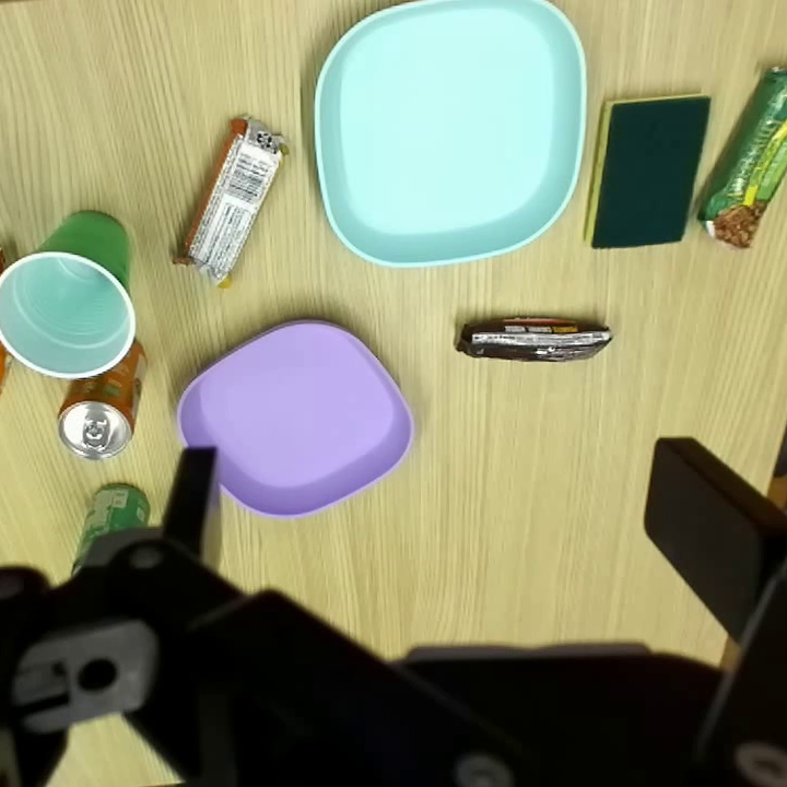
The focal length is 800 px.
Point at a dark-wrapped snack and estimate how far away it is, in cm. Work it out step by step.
Position in the image: (533, 339)
Edges: (457, 339), (611, 339)
Apparent size = 611 − 457 = 154 px
Physical size ≈ 12.6 cm
Distance from the camera = focal length × physical size ÷ apparent size = 800 × 12.6 ÷ 154 = 65.5 cm
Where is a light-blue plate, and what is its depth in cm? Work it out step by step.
Position in the image: (450, 131)
Edges: (314, 133), (585, 133)
Apparent size = 585 − 314 = 271 px
Physical size ≈ 19.1 cm
Distance from the camera = focal length × physical size ÷ apparent size = 800 × 19.1 ÷ 271 = 56.4 cm
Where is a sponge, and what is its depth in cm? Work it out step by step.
Position in the image: (648, 172)
Edges: (636, 248), (658, 97)
Apparent size = √((658 − 636)² + (248 − 97)²) = 153 px
Physical size ≈ 11.1 cm
Distance from the camera = focal length × physical size ÷ apparent size = 800 × 11.1 ÷ 153 = 58.0 cm
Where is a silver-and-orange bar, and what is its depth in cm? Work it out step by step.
Position in the image: (233, 202)
Edges: (205, 275), (263, 124)
Apparent size = √((263 − 205)² + (275 − 124)²) = 162 px
Physical size ≈ 12.1 cm
Distance from the camera = focal length × physical size ÷ apparent size = 800 × 12.1 ÷ 162 = 59.8 cm
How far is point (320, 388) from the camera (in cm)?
69.9
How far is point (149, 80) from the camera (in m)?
0.56
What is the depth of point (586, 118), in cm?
58.3
